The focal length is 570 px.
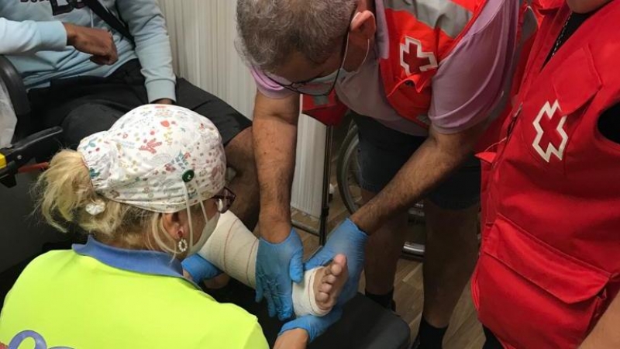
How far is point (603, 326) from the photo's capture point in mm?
688

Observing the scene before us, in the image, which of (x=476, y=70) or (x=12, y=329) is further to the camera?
(x=476, y=70)

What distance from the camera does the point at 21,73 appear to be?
160 centimetres

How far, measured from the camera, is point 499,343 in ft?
3.34

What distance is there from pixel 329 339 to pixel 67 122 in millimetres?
966

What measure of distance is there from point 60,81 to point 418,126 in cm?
106

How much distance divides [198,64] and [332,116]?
83 cm

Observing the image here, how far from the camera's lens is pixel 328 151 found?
1858 millimetres

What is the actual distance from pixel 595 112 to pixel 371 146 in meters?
0.80

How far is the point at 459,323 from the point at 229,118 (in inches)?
38.2

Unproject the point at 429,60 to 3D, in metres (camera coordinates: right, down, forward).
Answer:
(0.22, -0.21, 1.04)

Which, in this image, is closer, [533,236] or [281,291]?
[533,236]

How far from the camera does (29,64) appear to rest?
5.28 ft

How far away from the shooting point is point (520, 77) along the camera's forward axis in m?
1.11

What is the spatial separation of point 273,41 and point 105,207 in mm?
373

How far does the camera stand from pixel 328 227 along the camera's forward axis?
7.20 feet

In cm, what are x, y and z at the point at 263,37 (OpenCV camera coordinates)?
(-8, -23, 94)

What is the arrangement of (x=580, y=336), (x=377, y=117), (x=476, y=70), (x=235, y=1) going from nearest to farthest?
(x=580, y=336) < (x=476, y=70) < (x=377, y=117) < (x=235, y=1)

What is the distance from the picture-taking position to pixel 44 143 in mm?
1306

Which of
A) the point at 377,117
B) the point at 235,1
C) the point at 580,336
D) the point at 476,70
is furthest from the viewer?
the point at 235,1

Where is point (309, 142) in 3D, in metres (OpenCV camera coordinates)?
(0.00, -0.11, 1.96)

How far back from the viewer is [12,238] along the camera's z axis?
189 centimetres

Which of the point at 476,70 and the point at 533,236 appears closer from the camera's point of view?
the point at 533,236
